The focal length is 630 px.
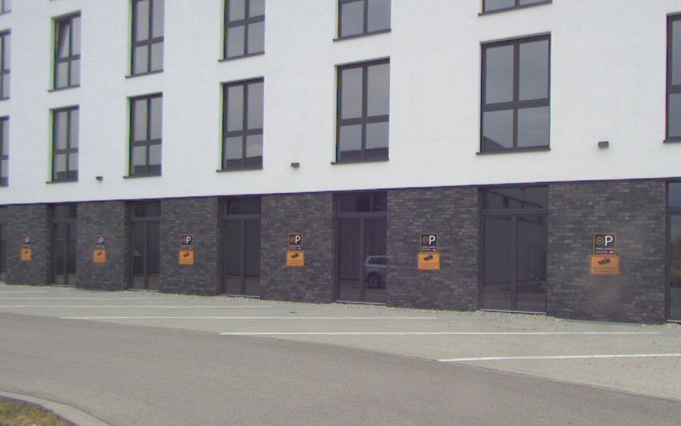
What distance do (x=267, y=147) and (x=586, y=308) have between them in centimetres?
962

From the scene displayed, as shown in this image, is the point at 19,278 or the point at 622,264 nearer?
the point at 622,264

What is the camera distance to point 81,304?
14.8 metres

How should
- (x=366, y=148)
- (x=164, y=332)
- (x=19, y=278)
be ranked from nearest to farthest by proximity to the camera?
(x=164, y=332)
(x=366, y=148)
(x=19, y=278)

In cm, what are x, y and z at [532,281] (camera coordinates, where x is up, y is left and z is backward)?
(-153, -447, -1411)

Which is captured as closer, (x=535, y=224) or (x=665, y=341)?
(x=665, y=341)

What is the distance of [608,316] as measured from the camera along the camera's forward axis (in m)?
12.7

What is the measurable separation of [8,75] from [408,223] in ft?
58.1

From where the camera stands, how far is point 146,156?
2109 cm

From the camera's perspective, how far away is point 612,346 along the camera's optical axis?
340 inches

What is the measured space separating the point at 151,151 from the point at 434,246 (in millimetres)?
10810

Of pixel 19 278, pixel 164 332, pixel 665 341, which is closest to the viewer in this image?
pixel 665 341

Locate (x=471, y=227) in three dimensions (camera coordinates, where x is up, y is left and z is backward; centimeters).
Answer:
(-32, -310, -1454)

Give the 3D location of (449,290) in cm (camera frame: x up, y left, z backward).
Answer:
(-179, -263, -1475)

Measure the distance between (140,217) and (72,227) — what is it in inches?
134

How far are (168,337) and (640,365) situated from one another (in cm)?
681

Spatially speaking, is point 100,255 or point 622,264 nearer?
point 622,264

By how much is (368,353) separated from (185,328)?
3.96 meters

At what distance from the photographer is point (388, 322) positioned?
11.5 metres

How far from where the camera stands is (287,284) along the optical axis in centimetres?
1742

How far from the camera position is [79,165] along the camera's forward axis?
22.5m

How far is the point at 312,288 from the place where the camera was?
16.9 meters

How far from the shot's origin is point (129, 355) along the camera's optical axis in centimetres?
832
